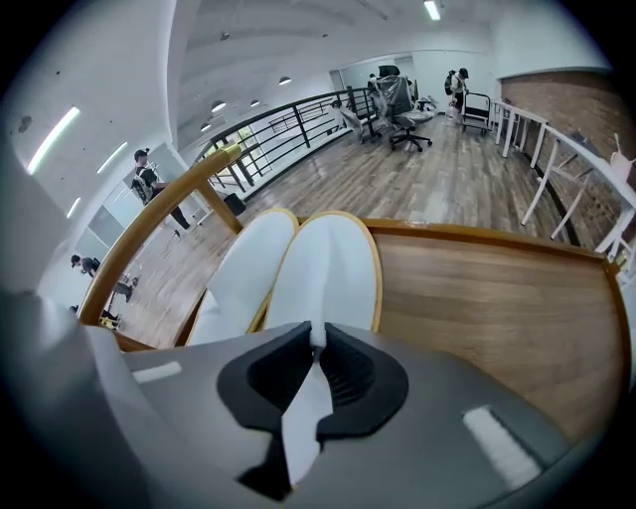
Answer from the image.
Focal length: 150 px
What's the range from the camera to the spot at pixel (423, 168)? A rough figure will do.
4 ft
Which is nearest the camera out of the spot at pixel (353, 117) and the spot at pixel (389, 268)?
the spot at pixel (389, 268)
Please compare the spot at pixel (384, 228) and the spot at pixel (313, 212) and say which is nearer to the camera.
the spot at pixel (384, 228)
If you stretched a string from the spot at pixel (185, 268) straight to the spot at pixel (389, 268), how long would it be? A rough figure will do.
7 ft
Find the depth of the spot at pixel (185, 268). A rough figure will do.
5 ft
